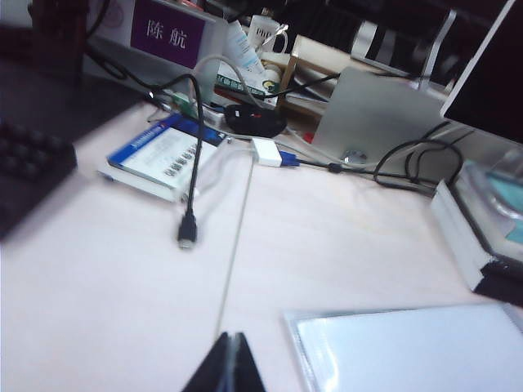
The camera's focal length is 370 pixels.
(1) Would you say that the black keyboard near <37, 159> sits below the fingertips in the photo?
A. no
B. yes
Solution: A
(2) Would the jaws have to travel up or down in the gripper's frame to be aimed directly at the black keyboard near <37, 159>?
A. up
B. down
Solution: B
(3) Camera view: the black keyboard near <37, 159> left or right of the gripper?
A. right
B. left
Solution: B
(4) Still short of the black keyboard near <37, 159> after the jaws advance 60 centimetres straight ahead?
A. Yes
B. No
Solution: B
